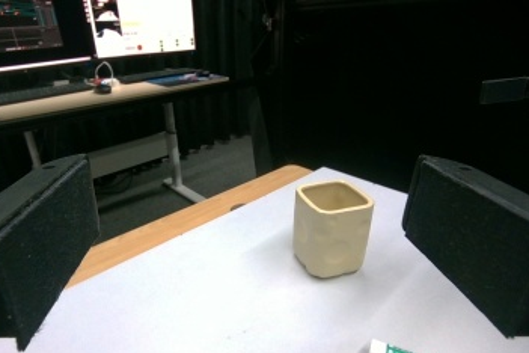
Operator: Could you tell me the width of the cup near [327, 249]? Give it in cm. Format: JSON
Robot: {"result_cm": 9.5}
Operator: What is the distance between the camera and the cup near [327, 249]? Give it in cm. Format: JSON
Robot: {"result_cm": 41.4}
